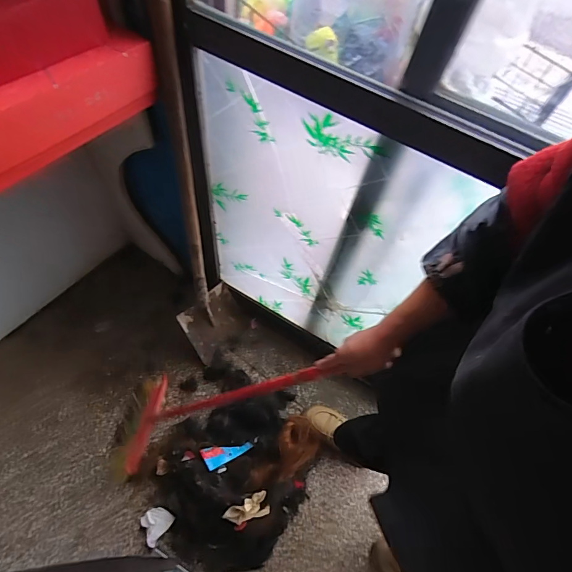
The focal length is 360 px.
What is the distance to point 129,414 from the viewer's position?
1074mm

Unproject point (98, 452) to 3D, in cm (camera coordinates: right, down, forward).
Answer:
(-53.5, 47.5, 102.2)

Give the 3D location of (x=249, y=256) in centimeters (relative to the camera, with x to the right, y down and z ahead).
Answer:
(-10.4, -8.3, 101.0)

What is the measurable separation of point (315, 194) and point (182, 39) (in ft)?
1.085

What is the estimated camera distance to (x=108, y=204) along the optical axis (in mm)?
1081

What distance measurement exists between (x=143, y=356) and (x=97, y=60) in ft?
2.878

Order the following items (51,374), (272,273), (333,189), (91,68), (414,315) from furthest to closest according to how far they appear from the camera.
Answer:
(51,374)
(272,273)
(333,189)
(91,68)
(414,315)

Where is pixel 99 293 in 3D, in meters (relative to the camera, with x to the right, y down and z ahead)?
(-0.636, 0.026, 1.223)

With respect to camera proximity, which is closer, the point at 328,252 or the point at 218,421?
the point at 328,252

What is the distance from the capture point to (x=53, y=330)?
119.0cm

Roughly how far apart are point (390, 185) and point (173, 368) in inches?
34.78

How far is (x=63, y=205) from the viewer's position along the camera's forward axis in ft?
3.218

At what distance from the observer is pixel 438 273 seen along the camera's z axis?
39.8cm

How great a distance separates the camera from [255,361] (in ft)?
3.924

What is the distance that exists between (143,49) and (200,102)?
0.493ft

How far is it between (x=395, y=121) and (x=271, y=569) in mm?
1066

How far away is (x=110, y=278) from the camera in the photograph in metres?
1.243

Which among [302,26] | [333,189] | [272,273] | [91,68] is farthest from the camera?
[272,273]

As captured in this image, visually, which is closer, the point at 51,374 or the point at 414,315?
the point at 414,315

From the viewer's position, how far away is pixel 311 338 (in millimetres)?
1261

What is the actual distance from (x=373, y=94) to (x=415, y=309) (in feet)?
0.955

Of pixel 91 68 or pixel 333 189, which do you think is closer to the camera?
pixel 91 68

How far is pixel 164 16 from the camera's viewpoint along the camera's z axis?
53.5 cm
